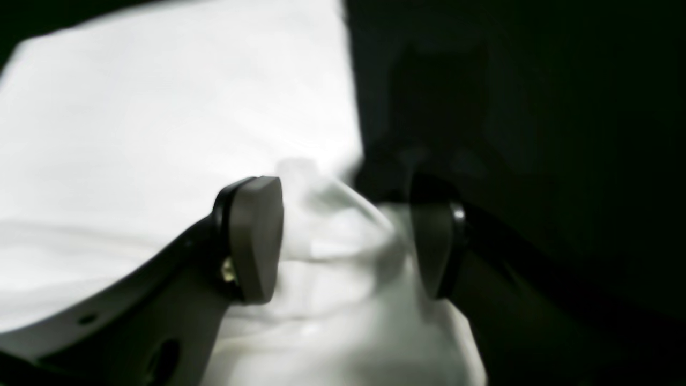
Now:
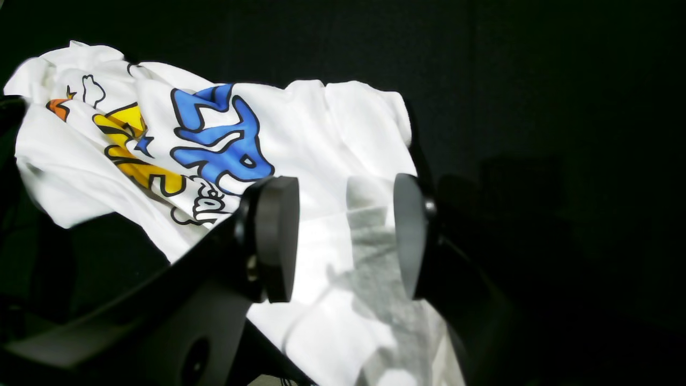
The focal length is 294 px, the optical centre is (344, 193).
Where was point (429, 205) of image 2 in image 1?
on the gripper
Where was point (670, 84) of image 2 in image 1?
out of view
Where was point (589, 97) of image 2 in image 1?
out of view
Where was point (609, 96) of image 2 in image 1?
out of view
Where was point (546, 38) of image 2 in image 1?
out of view
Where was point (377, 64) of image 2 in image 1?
out of view
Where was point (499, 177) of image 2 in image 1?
out of view
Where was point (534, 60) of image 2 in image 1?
out of view
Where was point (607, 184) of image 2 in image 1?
out of view
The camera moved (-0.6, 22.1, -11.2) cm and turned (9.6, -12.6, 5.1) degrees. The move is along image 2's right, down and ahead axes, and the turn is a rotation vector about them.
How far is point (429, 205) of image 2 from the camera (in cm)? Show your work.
Same point in image 1: it moves with the camera, so can't triangulate
Depth: about 7.8 cm
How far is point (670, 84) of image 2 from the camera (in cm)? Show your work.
Same point in image 1: out of view, so can't triangulate
Depth: about 17.1 cm
